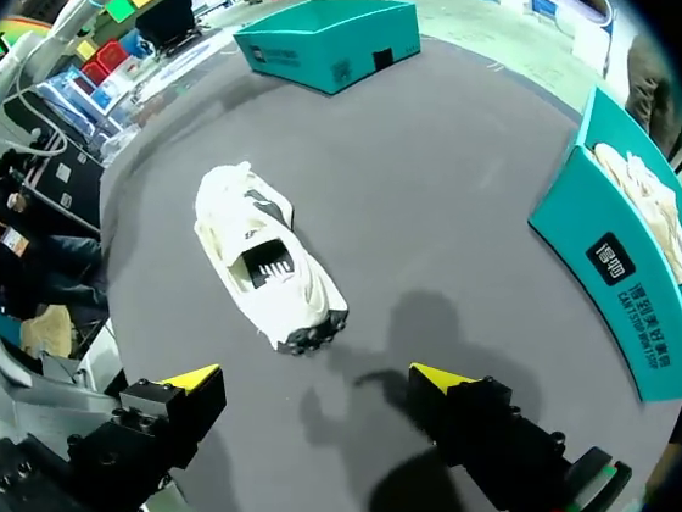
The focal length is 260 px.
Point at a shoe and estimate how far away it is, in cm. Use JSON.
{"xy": [279, 285], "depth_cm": 18.1}
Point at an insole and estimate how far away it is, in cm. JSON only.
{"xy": [268, 261], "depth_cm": 27.6}
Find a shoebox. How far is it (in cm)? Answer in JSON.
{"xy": [344, 56], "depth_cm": 34.1}
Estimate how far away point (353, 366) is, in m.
0.254
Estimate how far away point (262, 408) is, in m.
0.263
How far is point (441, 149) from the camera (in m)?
0.307
